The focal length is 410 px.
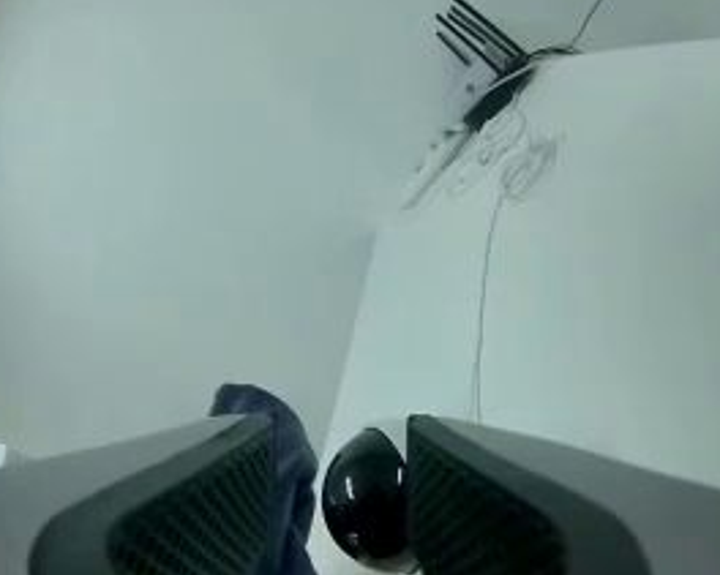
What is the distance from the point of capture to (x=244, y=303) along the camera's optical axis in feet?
4.300

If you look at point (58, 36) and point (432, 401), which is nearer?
point (432, 401)

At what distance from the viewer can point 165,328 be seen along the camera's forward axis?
1.396 m

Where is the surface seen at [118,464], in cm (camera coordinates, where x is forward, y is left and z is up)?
(7.6, 4.8, -3.8)

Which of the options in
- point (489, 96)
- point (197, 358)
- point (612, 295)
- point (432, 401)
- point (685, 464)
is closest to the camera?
point (685, 464)

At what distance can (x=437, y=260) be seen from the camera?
0.583 m

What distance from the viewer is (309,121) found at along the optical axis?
1.036 metres

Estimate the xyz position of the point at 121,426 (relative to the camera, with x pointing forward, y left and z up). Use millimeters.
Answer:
(1660, 1034, -639)

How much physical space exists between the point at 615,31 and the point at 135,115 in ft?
4.265

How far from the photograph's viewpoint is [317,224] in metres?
1.168

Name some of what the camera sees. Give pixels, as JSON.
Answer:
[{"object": "cloth", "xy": [279, 535]}]

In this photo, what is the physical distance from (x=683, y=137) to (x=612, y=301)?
14.3 centimetres

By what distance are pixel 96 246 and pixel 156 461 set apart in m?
1.492

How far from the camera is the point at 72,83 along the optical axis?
1.035 meters

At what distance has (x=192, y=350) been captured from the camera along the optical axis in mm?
1422

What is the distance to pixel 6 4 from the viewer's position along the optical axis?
0.928 meters

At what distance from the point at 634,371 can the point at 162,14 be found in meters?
1.285

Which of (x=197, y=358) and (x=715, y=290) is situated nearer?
(x=715, y=290)
